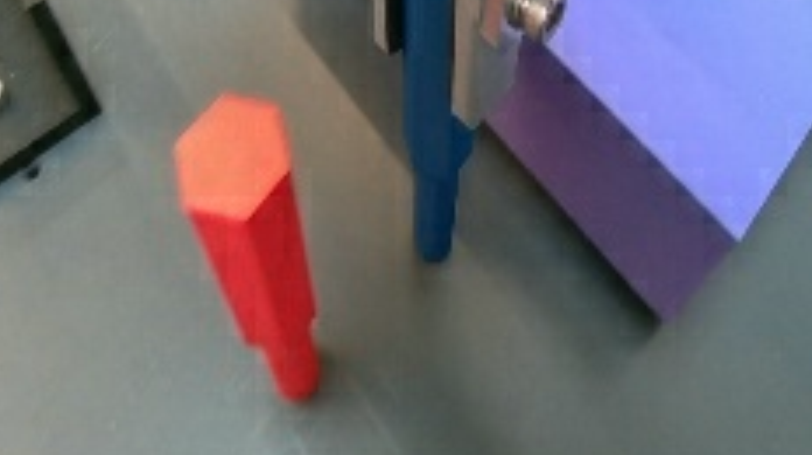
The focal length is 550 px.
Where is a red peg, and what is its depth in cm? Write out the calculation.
Position in the image: (250, 243)
Edges: (206, 257), (303, 241)
Span in pixels = sqrt((303 - 206)**2 + (257 - 241)**2) = 98 px
True span ~ 2.0 cm
Distance from the camera = focal length * true span / span in pixels = 550 * 2.0 / 98 = 11.2 cm
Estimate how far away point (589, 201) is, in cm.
19.8
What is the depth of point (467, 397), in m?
0.187
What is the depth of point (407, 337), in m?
0.194
